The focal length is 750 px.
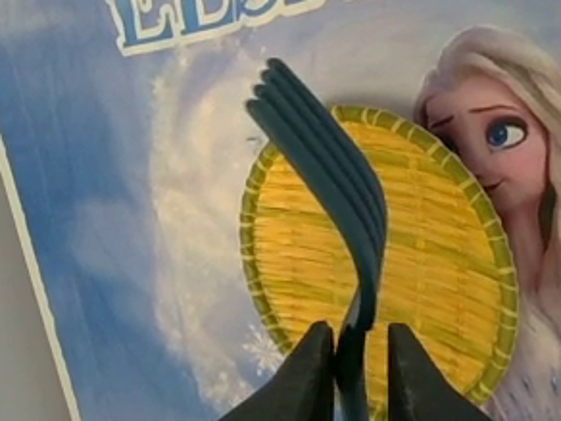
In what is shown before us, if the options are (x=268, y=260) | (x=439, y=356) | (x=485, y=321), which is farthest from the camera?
(x=268, y=260)

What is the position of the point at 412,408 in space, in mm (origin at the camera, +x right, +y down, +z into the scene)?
(17, 26, 95)

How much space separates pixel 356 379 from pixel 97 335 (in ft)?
1.75

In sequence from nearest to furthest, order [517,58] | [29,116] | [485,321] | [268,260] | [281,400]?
[281,400]
[517,58]
[485,321]
[268,260]
[29,116]

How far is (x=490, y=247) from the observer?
1.088 feet

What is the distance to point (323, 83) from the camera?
395mm

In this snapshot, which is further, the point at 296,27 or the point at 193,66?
the point at 193,66

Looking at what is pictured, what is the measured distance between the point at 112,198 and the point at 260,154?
18.5cm

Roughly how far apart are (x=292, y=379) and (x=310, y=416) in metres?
0.01

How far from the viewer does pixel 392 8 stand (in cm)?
35.6

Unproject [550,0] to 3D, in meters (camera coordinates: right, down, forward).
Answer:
(0.112, -0.087, 0.305)

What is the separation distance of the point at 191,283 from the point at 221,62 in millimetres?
156

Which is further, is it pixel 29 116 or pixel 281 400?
pixel 29 116

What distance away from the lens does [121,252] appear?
575mm

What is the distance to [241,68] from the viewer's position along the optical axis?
1.429 feet

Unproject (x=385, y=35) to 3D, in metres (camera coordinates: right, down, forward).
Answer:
(0.051, -0.084, 0.362)

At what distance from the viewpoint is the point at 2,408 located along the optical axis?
0.71m

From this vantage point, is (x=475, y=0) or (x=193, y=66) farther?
(x=193, y=66)

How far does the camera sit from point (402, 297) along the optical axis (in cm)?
39.4

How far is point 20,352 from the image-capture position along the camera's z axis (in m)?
0.72

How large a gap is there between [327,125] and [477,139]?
23.7 cm

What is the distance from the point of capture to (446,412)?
9.4 cm

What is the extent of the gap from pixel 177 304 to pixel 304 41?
0.23 meters
